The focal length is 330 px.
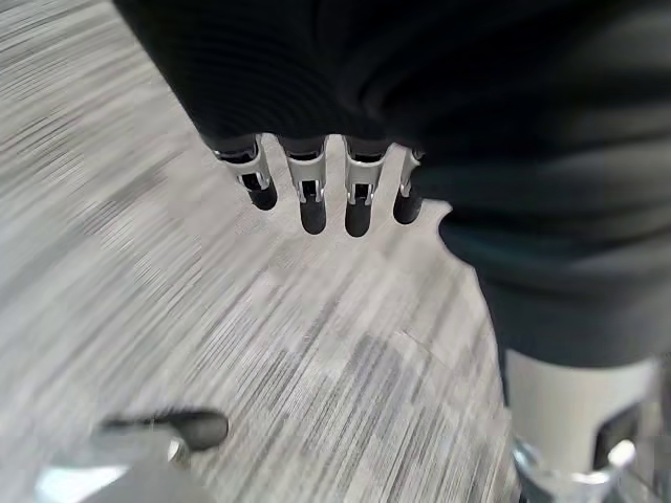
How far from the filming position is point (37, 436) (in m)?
0.42

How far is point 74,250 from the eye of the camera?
1.604 feet

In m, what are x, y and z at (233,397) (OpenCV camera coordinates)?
(-0.175, 0.203, 0.523)

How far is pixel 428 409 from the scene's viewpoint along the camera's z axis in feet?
2.18

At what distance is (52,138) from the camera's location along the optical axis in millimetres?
515

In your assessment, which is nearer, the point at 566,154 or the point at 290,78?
the point at 566,154

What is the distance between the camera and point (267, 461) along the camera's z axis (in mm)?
519

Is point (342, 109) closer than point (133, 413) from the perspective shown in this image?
Yes

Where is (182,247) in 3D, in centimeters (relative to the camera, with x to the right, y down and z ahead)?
(-26.9, -3.7, 55.2)

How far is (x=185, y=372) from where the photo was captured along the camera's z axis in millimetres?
505

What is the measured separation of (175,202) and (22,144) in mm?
225

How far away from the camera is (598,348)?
5.3 cm

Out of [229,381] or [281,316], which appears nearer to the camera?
[229,381]

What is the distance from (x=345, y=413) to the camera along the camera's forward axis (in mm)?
591

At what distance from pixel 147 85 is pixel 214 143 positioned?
0.65 m

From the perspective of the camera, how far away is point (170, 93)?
0.62 metres

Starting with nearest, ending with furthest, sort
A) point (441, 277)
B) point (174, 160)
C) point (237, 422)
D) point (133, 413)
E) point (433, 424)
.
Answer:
point (133, 413) < point (237, 422) < point (174, 160) < point (433, 424) < point (441, 277)

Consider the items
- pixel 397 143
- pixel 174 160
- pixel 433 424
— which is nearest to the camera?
pixel 397 143

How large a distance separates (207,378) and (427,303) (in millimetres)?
470

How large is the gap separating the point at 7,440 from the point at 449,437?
70.1 centimetres

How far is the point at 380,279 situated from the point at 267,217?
0.868 feet

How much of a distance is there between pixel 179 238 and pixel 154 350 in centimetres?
18.4

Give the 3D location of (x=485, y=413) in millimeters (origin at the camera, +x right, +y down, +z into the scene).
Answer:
(314, 317, 727)
